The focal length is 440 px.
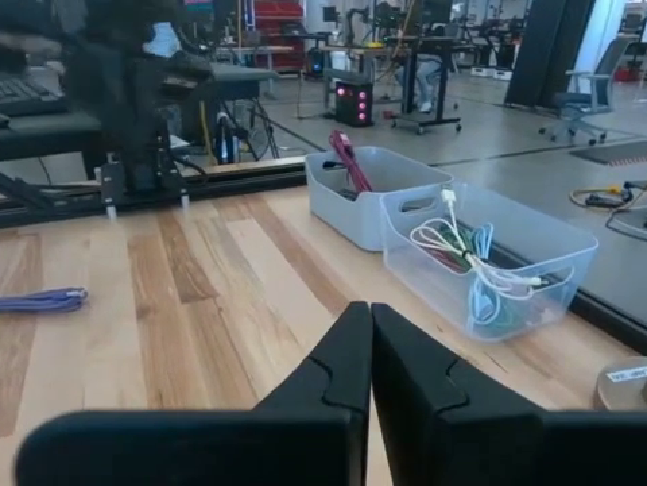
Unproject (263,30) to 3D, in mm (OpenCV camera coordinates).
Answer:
(-604, -2144, 4518)

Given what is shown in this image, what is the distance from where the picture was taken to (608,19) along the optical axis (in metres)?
4.695

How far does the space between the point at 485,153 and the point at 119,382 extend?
4.412m

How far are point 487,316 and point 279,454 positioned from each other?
386 millimetres

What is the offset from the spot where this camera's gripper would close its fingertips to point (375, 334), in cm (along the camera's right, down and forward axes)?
(-0.2, -0.2, -2.0)

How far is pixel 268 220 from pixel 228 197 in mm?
124

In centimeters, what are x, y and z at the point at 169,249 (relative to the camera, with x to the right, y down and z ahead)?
(-19.5, 0.8, 56.5)

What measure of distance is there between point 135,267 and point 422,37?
4.701 metres

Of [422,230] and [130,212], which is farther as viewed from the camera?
[130,212]

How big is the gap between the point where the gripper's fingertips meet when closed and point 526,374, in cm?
31.2

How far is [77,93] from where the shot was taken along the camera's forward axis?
1.197 feet

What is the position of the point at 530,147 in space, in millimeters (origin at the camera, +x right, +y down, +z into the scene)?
(2117, -971, 4505)

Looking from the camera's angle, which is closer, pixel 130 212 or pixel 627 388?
pixel 627 388

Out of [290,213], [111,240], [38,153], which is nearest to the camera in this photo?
[111,240]

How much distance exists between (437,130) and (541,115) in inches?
62.30

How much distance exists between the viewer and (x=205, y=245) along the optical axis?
578 mm

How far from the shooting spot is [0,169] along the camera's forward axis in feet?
2.934

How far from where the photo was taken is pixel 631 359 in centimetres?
35.4

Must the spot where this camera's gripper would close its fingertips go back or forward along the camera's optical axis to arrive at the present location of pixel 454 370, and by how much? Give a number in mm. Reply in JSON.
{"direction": "back", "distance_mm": 38}

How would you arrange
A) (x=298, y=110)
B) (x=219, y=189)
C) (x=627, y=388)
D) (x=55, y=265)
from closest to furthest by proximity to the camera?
(x=627, y=388)
(x=55, y=265)
(x=219, y=189)
(x=298, y=110)

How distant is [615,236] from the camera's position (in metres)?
2.909

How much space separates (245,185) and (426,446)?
71.9cm

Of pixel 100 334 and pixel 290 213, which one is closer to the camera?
pixel 100 334

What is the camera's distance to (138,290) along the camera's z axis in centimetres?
47.8

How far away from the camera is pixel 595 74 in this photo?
4880 mm

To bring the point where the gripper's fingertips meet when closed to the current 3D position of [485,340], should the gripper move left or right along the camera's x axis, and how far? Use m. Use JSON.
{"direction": "right", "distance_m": 0.136}

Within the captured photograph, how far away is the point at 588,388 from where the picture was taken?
0.349 m
